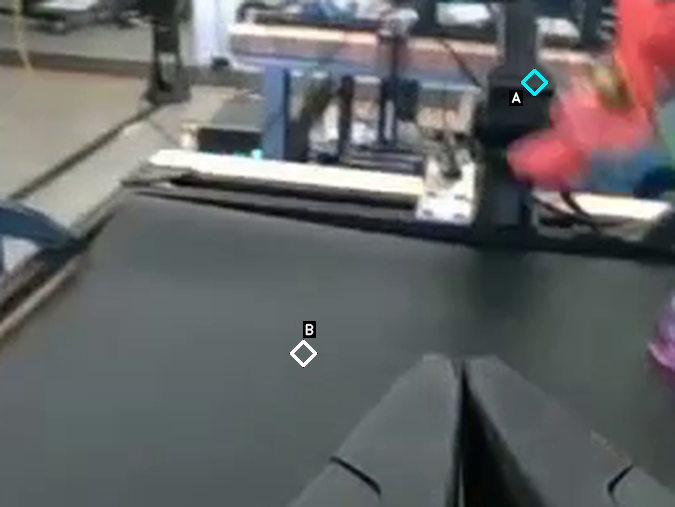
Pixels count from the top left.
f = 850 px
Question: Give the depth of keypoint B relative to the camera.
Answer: 61.4 cm.

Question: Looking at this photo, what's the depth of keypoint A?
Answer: 75.0 cm.

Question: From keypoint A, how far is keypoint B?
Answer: 33.0 cm.

